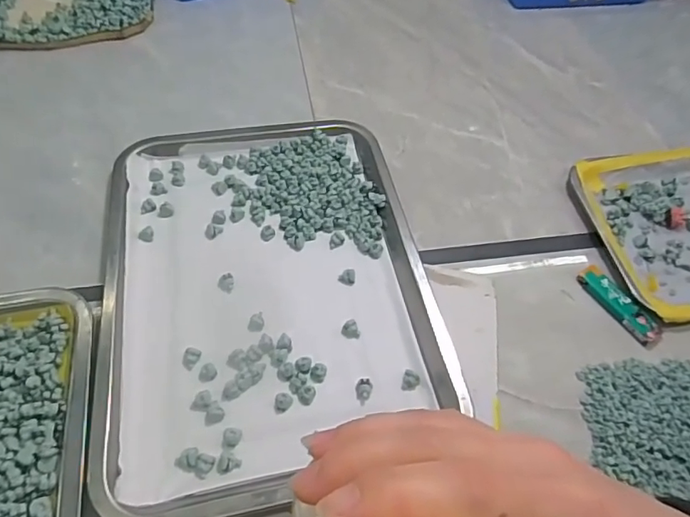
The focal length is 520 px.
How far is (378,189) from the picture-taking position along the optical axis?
0.515m

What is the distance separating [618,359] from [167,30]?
646mm

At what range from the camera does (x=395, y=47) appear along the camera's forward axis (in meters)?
0.678

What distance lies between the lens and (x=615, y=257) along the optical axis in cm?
49.8

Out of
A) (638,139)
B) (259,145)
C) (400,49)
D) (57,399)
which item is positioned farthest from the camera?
(400,49)

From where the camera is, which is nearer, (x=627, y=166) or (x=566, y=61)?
(x=627, y=166)

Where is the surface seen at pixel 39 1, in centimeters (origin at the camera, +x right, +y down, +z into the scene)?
(-41.8, -35.2, 68.0)

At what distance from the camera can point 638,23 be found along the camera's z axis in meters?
0.760

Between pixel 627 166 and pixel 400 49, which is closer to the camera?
pixel 627 166

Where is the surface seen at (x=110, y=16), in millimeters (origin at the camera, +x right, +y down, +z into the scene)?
(-304, -315, 647)

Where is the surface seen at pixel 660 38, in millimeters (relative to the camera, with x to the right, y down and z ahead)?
(463, -324, 740)

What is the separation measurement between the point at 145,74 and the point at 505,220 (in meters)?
0.449

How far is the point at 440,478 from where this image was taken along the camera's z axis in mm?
153

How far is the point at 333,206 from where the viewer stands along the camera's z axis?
1.638 feet

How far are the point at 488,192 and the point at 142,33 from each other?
0.487 meters

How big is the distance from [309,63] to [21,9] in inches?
15.41

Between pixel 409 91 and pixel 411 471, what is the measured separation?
0.544m

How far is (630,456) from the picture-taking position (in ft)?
1.311

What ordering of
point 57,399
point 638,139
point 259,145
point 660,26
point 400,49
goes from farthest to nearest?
point 660,26 → point 400,49 → point 638,139 → point 259,145 → point 57,399

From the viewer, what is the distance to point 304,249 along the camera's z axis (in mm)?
478

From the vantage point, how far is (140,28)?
0.659 m

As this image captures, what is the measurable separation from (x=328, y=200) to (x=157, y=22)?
39.1 cm
